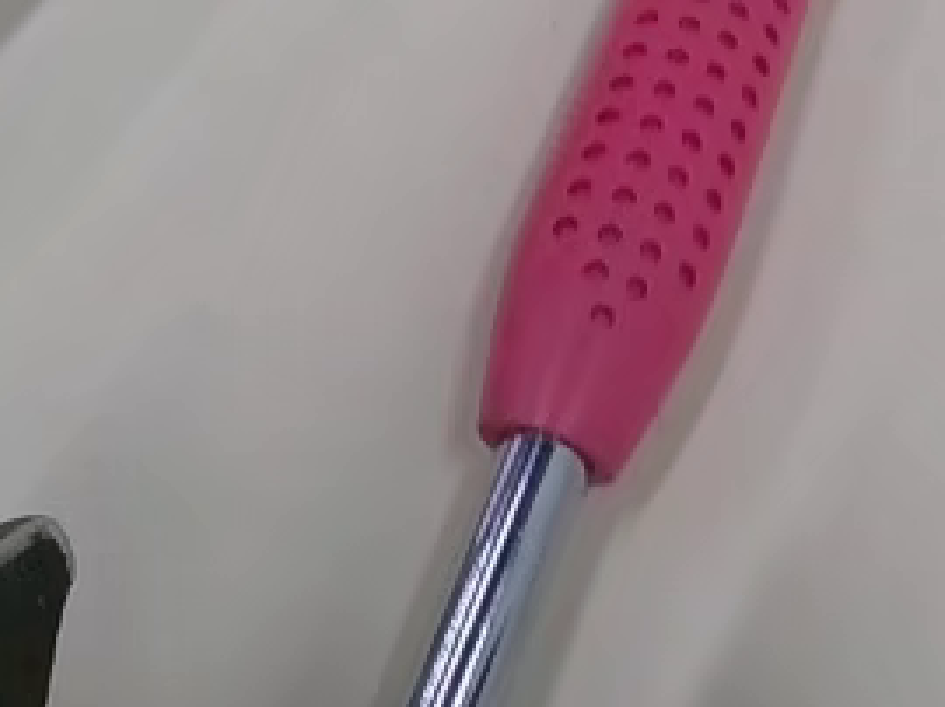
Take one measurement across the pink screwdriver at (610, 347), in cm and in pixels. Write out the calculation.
Actual size ≈ 1.9 cm
Edges: (503, 308), (677, 372)
Apparent size = √((677 - 503)² + (372 - 308)²) = 185 px
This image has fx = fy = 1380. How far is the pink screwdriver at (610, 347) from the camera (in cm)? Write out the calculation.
Depth = focal length · actual size / apparent size = 1380 · 1.9 / 185 = 14.2 cm
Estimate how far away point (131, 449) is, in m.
0.138
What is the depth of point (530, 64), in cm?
15.5
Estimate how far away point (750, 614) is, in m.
0.137
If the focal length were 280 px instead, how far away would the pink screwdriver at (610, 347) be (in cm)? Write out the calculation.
Depth = focal length · actual size / apparent size = 280 · 1.9 / 185 = 2.9 cm
